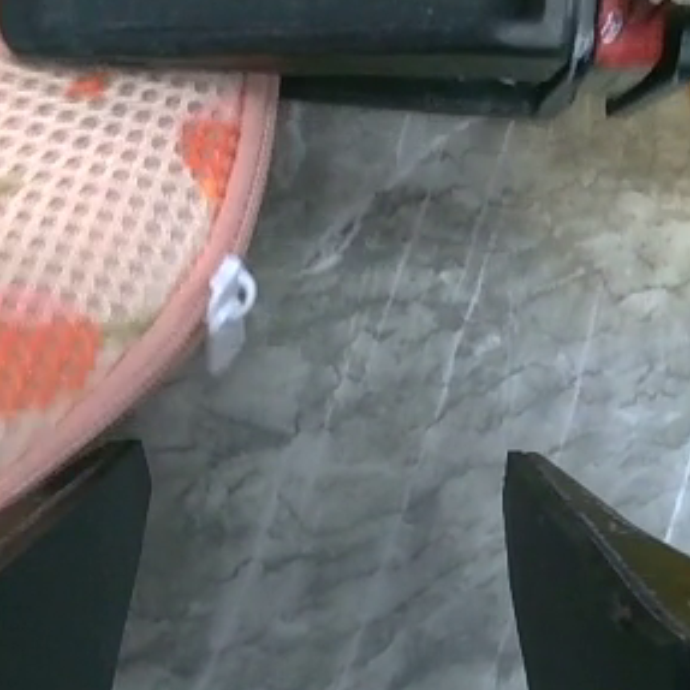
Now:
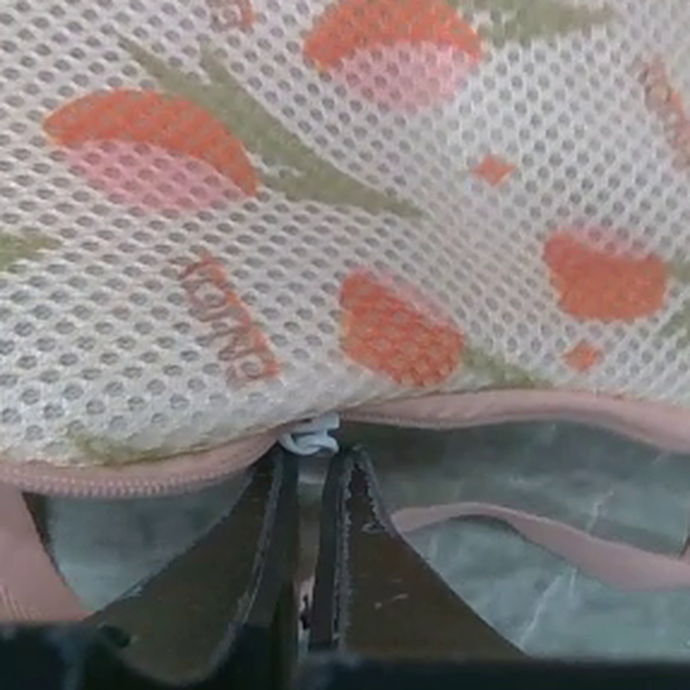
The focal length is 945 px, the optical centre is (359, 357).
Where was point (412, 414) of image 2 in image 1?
moved
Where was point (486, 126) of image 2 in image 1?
out of view
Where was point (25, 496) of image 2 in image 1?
out of view
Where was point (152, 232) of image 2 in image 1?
out of view
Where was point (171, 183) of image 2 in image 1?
out of view
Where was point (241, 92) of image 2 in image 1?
out of view
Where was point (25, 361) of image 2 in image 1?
out of view
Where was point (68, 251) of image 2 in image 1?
out of view
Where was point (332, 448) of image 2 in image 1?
on the gripper
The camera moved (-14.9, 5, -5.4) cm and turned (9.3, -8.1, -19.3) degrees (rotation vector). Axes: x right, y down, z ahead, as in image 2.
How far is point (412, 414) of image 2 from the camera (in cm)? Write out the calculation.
Match in image 1: it moved, so can't triangulate
Depth ≈ 14.5 cm
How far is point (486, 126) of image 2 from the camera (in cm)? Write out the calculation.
Match in image 1: out of view, so can't triangulate
Depth ≈ 15.9 cm
